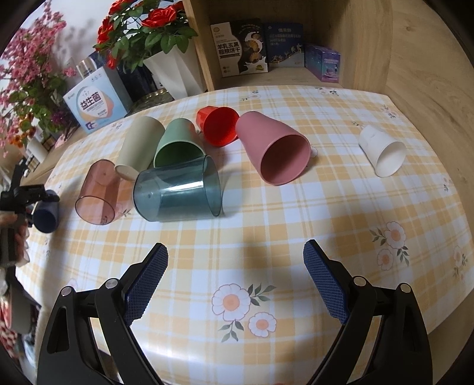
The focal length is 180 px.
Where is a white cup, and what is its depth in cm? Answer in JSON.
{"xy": [389, 155], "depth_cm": 20.6}
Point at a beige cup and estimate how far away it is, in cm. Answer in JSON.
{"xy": [145, 133], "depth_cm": 27.3}
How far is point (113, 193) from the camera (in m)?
0.244
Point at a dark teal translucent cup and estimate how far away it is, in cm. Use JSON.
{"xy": [180, 191], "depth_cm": 18.1}
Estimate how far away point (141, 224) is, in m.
0.235
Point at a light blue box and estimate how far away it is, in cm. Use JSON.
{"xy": [99, 100], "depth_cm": 49.4}
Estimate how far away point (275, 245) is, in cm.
19.1
